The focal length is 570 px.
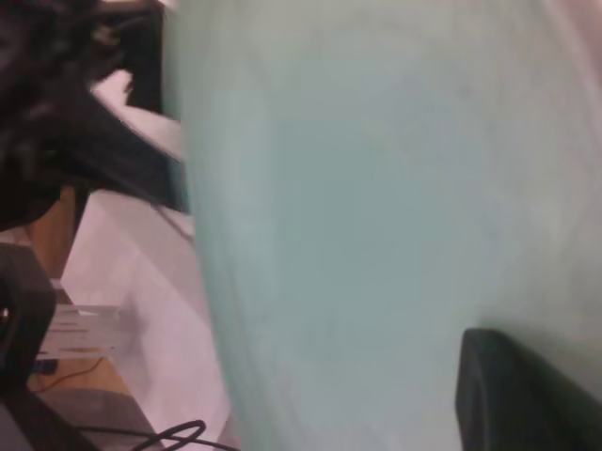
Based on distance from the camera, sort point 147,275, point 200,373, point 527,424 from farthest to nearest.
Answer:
point 147,275
point 200,373
point 527,424

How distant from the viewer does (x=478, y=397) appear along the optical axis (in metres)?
0.11

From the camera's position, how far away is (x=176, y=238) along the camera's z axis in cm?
144.4

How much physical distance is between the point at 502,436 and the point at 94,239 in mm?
1494

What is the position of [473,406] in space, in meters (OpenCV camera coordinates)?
(0.035, 0.035, 0.114)

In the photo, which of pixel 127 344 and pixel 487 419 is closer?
pixel 487 419

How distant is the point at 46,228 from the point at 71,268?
61.0cm

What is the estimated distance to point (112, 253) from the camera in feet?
4.68

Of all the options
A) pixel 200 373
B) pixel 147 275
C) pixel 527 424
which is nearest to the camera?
pixel 527 424

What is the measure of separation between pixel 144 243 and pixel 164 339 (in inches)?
9.69

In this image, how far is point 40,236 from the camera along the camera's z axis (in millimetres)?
2106

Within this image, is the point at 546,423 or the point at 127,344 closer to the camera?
the point at 546,423

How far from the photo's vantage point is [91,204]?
1.42 meters

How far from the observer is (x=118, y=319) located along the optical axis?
4.356ft

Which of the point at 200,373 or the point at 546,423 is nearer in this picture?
the point at 546,423

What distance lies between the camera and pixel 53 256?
6.640 feet

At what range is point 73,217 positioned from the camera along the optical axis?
6.411 ft

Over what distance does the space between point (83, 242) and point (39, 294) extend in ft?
3.79

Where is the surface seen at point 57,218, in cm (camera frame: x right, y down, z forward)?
(-83.9, -4.2, 203.1)

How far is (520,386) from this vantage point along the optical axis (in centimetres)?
9.9

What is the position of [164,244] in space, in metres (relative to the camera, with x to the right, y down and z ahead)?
(-0.323, 0.036, 1.403)

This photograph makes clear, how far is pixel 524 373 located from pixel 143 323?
129.5cm
